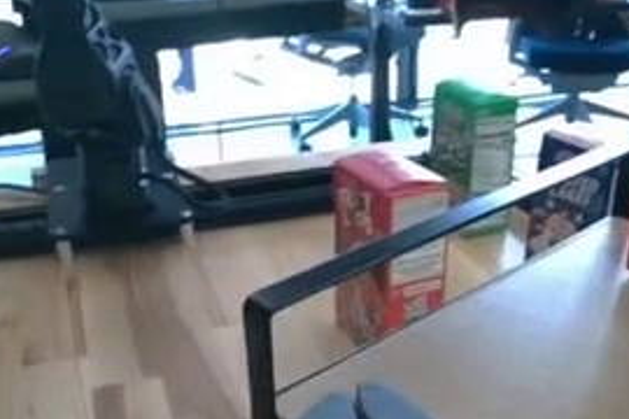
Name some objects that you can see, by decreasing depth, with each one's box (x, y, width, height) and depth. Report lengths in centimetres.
1. green cereal box: [431, 79, 86, 156]; 62.7 cm
2. red cereal box: [333, 149, 117, 193]; 44.8 cm

